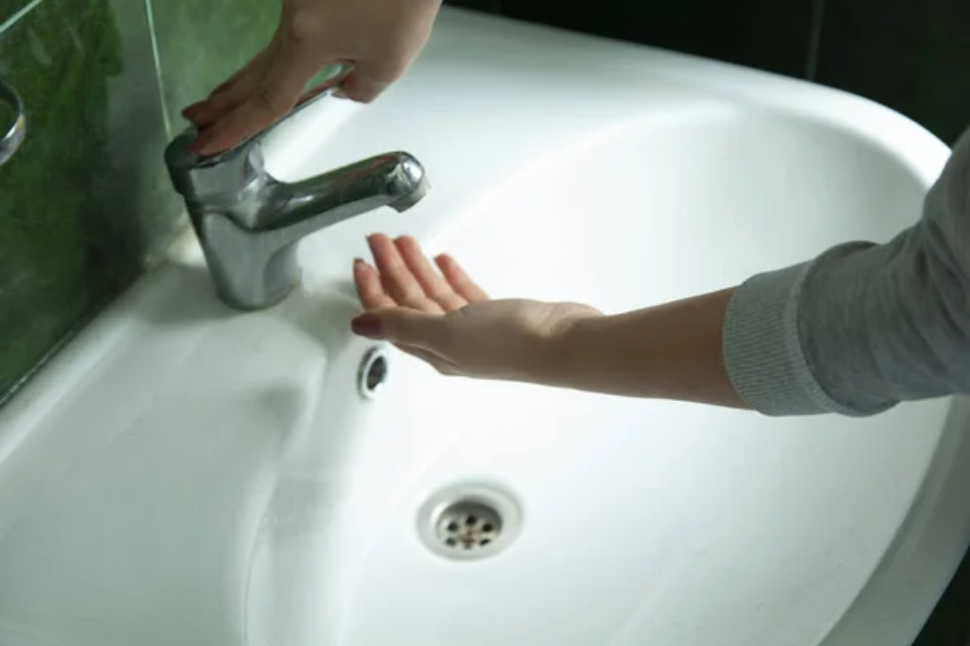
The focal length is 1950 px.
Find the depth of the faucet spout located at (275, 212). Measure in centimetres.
approximately 112.1 centimetres

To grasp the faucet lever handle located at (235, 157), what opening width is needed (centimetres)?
approximately 4.5 centimetres

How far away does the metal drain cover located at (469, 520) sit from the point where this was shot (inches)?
approximately 48.6 inches

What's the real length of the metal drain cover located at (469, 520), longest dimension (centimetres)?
approximately 6.6 centimetres

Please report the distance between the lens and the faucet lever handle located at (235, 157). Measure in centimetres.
approximately 108.6 centimetres

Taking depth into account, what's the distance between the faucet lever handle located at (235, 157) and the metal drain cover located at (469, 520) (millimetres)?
approximately 293 millimetres

